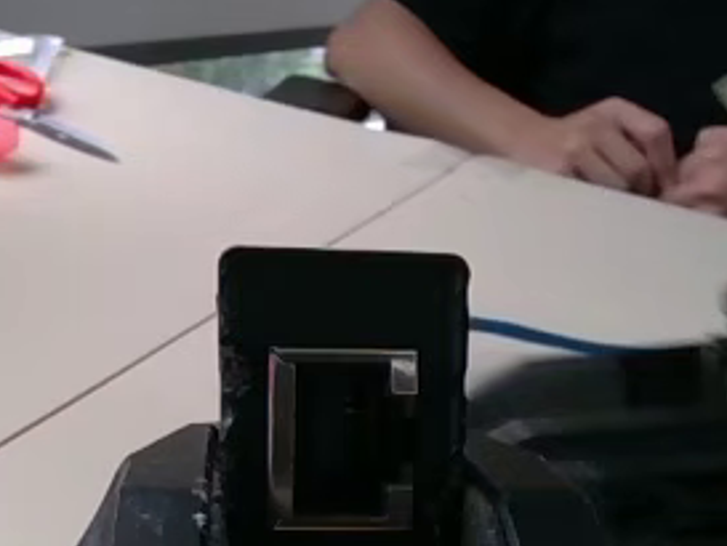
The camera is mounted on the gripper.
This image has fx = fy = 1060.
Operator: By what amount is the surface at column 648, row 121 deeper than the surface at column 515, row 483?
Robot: 70.3 cm
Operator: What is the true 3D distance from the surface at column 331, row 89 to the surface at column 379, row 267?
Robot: 81.8 cm
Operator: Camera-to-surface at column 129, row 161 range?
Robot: 53.1 cm
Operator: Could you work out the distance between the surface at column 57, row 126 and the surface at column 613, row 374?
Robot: 40.1 cm
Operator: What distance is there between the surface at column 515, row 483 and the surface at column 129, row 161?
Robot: 47.3 cm
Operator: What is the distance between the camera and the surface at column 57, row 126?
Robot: 55.2 cm
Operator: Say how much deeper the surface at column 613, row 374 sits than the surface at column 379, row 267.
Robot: 13.8 cm
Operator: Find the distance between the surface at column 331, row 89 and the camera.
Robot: 89.4 cm
